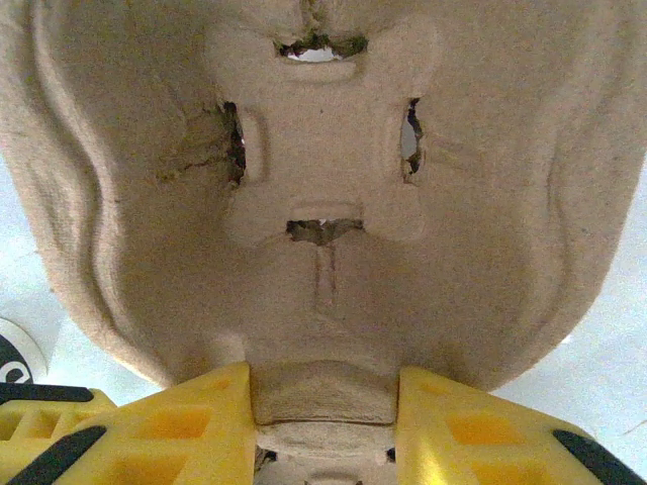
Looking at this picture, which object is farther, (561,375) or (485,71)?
(561,375)

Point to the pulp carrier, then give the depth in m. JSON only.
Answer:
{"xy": [324, 201], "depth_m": 0.106}

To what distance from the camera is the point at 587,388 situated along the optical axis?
152mm

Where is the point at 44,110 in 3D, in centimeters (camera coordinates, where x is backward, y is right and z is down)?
(-6.4, -4.5, -2.2)

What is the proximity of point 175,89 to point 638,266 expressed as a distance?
0.15 m

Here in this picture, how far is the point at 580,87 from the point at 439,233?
0.136 feet

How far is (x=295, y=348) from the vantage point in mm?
86

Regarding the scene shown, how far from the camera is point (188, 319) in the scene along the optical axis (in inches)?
3.55

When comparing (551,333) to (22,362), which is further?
(22,362)

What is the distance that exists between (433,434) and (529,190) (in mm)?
46

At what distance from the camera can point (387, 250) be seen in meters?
0.10

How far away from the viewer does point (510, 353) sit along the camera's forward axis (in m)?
0.08

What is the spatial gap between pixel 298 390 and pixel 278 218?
4.4cm

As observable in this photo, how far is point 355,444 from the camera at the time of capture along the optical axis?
85mm

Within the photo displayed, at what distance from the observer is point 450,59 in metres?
0.08

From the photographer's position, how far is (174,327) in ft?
0.29

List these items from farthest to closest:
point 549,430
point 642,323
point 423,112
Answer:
point 642,323 > point 423,112 > point 549,430

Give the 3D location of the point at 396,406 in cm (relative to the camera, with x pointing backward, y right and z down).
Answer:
(-8.4, 1.6, 3.5)
